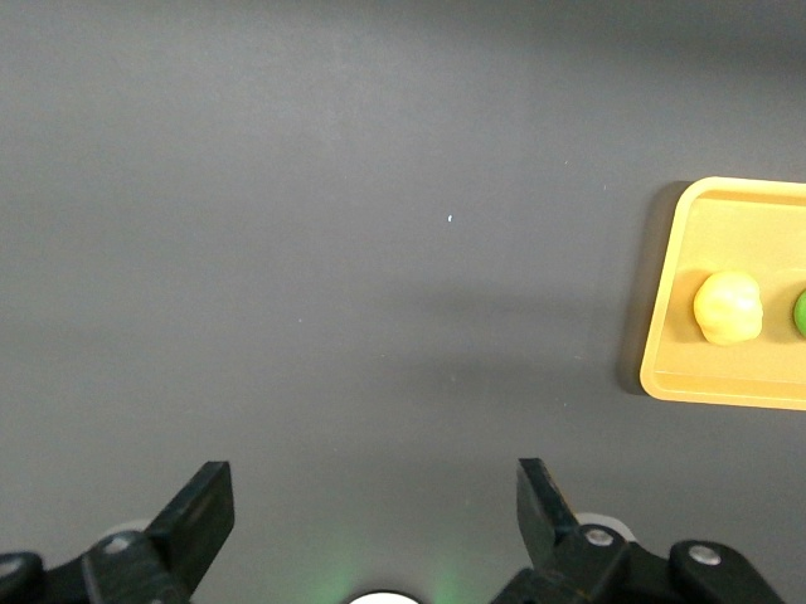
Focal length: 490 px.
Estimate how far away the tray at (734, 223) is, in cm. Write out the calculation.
Physical size ≈ 26.7 cm
Opposite edges: (722, 402), (738, 179)
Size in pixels = √((738 - 722)² + (402 - 179)²) = 224 px
Distance = focal length × physical size / size in pixels = 490 × 26.7 / 224 = 58.4 cm
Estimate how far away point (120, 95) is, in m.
0.535
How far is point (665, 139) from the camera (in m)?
0.534
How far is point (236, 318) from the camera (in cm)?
60.4
